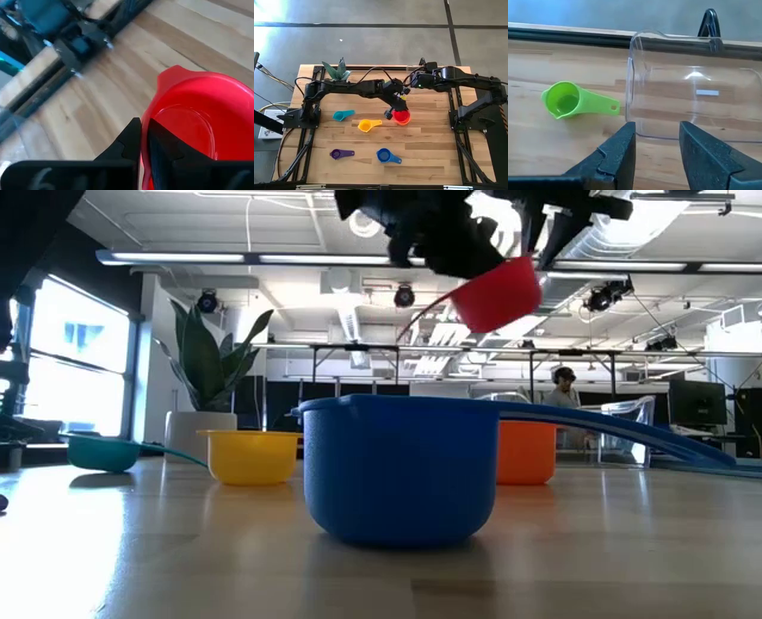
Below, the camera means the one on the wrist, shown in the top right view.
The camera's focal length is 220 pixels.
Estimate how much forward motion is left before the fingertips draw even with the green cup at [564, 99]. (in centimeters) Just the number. 28.3
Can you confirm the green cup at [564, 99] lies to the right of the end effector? nope
